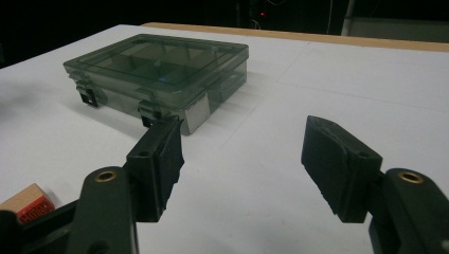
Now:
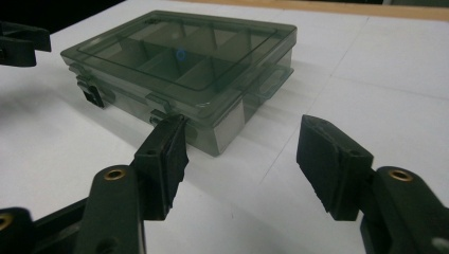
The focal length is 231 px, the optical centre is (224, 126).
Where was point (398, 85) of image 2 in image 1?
[322, 87]
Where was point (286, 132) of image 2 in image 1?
[240, 118]
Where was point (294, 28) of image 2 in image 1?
[246, 46]
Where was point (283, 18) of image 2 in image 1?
[245, 42]
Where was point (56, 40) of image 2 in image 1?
[49, 58]
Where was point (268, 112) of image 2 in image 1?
[228, 106]
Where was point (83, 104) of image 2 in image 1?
[79, 105]
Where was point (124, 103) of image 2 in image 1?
[116, 102]
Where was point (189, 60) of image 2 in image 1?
[168, 69]
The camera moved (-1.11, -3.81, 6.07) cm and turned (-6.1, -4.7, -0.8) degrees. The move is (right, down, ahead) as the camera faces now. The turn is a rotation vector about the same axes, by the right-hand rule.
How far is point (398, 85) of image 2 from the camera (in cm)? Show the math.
Match in image 1: (322, 87)
Lens distortion: small
With the camera's turn undone = (322, 87) rotated by (6.1, 4.7, 0.8) degrees = (349, 61)
Parallax in x = 349 - 398 = -49 px
Pixels from centre = 349 - 224 = 125 px
Depth = (focal length * move right - pixels from centre * move ahead) / parallax = (231 * (-1.11) - 125 * 6.07) / (-49) = (-256.41 - 758.75) / (-49) = -1015.16 / (-49) = 20.7 cm
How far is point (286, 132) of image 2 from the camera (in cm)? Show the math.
Match in image 1: (240, 118)
Lens distortion: small
With the camera's turn undone = (240, 118) rotated by (6.1, 4.7, 0.8) degrees = (260, 93)
Parallax in y = 93 - 132 = -39 px
Pixels from centre = 93 - 126 = -33 px
Depth = (focal length * move down - pixels from centre * move ahead) / parallax = (231 * (-3.81) - (-33) * 6.07) / (-39) = (-880.11 - (-200.31)) / (-39) = -679.8 / (-39) = 17.4 cm
